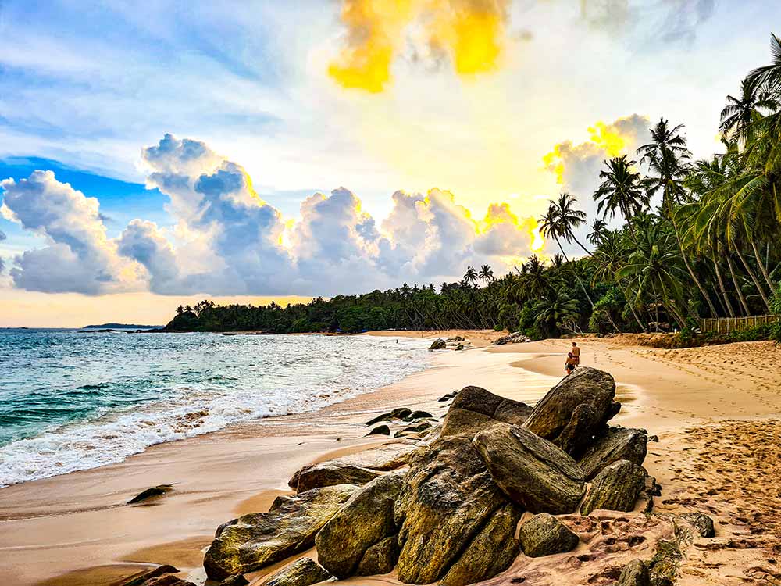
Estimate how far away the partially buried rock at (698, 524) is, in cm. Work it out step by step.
Opposite edges: (690, 512), (714, 537)
Actual size ≈ 32.6 cm
Apparent size = sqrt((714 - 690)^2 + (537 - 512)^2) = 35 px
Focal length ≈ 470 px
Distance = focal length * actual size / apparent size = 470 * 32.6 / 35 = 437.8 cm
